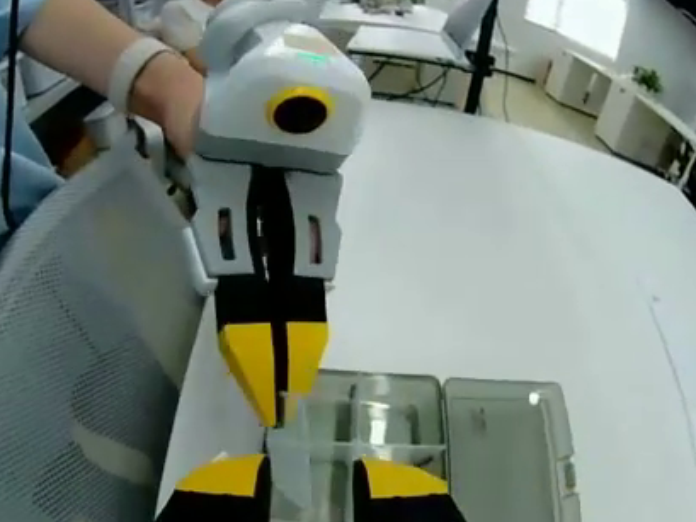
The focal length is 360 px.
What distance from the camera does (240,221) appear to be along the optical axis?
0.162 metres

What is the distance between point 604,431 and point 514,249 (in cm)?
24.1

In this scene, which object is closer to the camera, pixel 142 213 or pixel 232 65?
pixel 232 65

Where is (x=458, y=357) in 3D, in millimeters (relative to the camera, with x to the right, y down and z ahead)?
(101, 85, 304)

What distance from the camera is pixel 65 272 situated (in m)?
0.210

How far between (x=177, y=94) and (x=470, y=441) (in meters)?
0.319

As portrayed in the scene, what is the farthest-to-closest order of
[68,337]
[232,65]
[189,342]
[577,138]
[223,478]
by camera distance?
[577,138] > [189,342] > [68,337] > [232,65] > [223,478]

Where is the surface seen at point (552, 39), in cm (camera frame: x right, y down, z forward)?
(270.1, -292.5, 346.8)

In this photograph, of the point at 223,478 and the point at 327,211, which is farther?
the point at 327,211

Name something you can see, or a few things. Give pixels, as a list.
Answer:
- mesh chair (39, 427)
- divider (291, 461)
- box (422, 444)

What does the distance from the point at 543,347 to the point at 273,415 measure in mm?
292

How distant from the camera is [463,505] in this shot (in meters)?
0.190

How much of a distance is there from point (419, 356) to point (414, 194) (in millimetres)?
241

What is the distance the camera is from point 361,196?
45.6cm

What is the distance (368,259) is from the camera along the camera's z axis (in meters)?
0.377

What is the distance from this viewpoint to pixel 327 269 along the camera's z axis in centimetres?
17.5

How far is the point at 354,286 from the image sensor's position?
0.350 m

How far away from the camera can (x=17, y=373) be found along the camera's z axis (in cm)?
16.0
